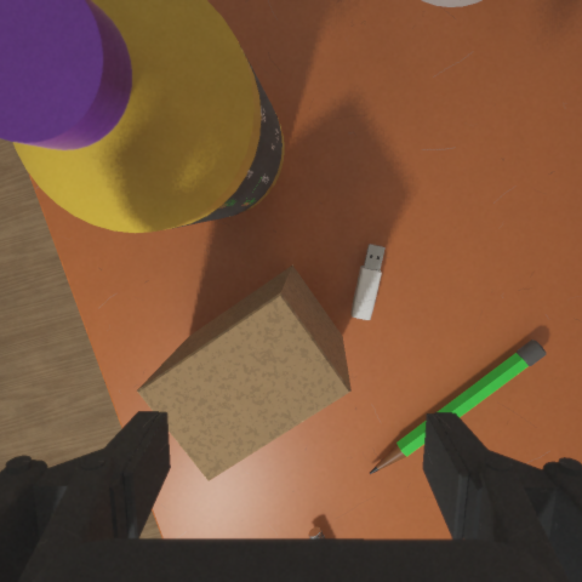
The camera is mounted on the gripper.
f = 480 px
I'm teleoperating. How do I nudge the gripper in its own frame to get to the bottle in cm? Answer in a sentence. -> To bring the fingertips to the bottle, the gripper must move 3.7 cm left, 8.3 cm up and 2.6 cm back.
I'm teleoperating. How do I nudge the gripper in its own frame to get to the plug in cm? Answer in a sentence. -> To bring the fingertips to the plug, the gripper must move 3.5 cm right, 1.8 cm up and 11.7 cm forward.
How much more forward travel do the fingers need to be level with the box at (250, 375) in cm? Answer in a sentence. -> Depth-wise, along the approach, the box lies in front of the fingers by 5.3 cm.
Work out how far the gripper fingertips are from the pencil. Use cm. Answer in a sentence. -> Measured at the fingertips, my distance to the pencil is 15.0 cm.
From the fingertips, how far forward (along the gripper axis) is the surface at (388, 327) in cm? Answer in a sentence. -> Along where the gripper points, the separation between its tips and the surface at (388, 327) is 12.5 cm.
Distance from the end of the fingers to the surface at (485, 412), please. Use cm. Answer in a sentence. -> Distance from the claw tips to the surface at (485, 412) is estimated at 16.8 cm.
How far should the hand move laterally to line up with the box in cm? Answer in a sentence. -> In the left-right direction, the box is displaced from the claw by 1.8 cm left.
